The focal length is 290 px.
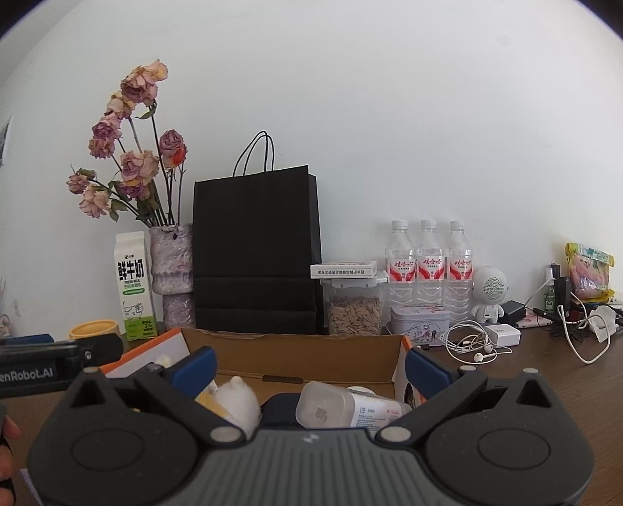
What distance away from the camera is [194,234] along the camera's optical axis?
54.9 centimetres

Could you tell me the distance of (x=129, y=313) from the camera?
529mm

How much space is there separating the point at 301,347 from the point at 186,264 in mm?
337

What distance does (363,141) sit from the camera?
1.873 ft

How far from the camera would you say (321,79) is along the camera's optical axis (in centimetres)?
56.2

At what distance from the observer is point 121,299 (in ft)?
1.701

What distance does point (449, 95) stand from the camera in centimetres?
51.9

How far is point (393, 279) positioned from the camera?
54.7cm

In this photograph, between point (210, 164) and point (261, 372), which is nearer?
point (261, 372)

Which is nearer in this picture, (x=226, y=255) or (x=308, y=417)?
(x=308, y=417)

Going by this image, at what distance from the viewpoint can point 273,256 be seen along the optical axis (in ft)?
1.710

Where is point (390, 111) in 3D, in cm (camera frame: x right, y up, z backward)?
(17.5, 37.9, -55.0)

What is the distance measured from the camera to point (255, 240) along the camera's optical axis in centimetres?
52.7

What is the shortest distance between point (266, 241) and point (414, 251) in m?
0.290

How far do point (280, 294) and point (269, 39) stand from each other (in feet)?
2.183

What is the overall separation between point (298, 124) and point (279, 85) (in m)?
0.125

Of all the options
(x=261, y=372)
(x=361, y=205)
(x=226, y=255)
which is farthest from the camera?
(x=361, y=205)

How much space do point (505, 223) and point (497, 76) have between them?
0.399m

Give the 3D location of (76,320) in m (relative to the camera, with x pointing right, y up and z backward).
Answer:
(-0.860, -0.143, -0.795)

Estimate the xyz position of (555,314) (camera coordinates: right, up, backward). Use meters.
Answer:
(0.552, -0.075, -0.482)

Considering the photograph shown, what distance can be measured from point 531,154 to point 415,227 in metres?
0.379

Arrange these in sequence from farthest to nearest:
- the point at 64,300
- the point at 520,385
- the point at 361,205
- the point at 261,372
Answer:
1. the point at 64,300
2. the point at 361,205
3. the point at 261,372
4. the point at 520,385

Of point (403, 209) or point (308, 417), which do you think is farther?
point (403, 209)
